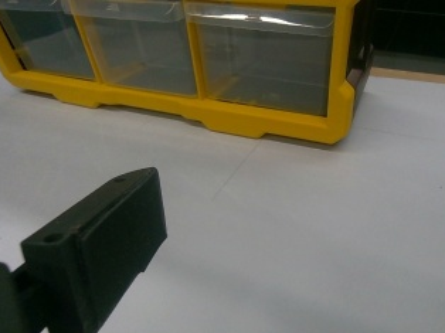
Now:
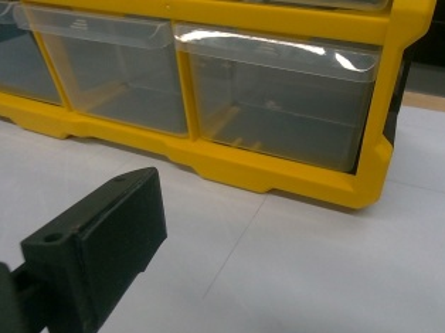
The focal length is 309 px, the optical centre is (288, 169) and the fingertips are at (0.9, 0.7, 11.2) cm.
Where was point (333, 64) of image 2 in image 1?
[302, 24]
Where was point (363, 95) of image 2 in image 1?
[327, 49]
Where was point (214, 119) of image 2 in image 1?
[218, 84]
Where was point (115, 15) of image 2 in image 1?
out of view
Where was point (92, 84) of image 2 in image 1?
[118, 63]
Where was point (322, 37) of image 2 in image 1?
[292, 4]
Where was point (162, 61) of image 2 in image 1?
[175, 43]
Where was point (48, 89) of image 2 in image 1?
[84, 69]
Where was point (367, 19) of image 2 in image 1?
out of view
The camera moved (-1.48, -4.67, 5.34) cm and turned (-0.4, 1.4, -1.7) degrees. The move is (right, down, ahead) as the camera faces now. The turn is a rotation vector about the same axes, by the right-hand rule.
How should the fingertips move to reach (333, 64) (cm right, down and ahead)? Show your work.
Same point in image 1: (302, 24)
Lens distortion: small
Without the rotation = (302, 24) rotated by (0.4, -1.4, 1.7) degrees = (299, 22)
Shift in y = 22 − 64 = -42 px
Pixels from centre = 22 − 169 = -147 px
Depth = (focal length × move down − pixels from centre × move ahead) / shift = (309 × (-4.67) − (-147) × 5.34) / (-42) = (-1443.03 − (-784.98)) / (-42) = -658.05 / (-42) = 15.7 cm
Right of the camera = (x − centre x) × depth / focal length = (333 − 288) × 15.7 / 309 = 2.3 cm
Down from the camera = (y − centre y) × depth / focal length = (64 − 169) × 15.7 / 309 = -5.3 cm
Offset = (right, down, depth) − fingertips = (2.3, -5.3, 15.7) − (0.9, 0.7, 11.2) = (1.4, -6.0, 4.5) cm
Would the fingertips close on that exact spot? no
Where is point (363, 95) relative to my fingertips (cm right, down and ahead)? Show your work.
Same point in image 1: (327, 49)
Lens distortion: small
Without the rotation = (327, 49) rotated by (0.4, -1.4, 1.7) degrees = (323, 48)
Shift in y = 48 − 95 = -47 px
Pixels from centre = 48 − 169 = -121 px
Depth = (focal length × move down − pixels from centre × move ahead) / shift = (309 × (-4.67) − (-121) × 5.34) / (-47) = (-1443.03 − (-646.14)) / (-47) = -796.89 / (-47) = 17.0 cm
Right of the camera = (x − centre x) × depth / focal length = (363 − 288) × 17.0 / 309 = 4.1 cm
Down from the camera = (y − centre y) × depth / focal length = (95 − 169) × 17.0 / 309 = -4.1 cm
Offset = (right, down, depth) − fingertips = (4.1, -4.1, 17.0) − (0.9, 0.7, 11.2) = (3.2, -4.8, 5.8) cm
Would the fingertips close on that exact spot? no
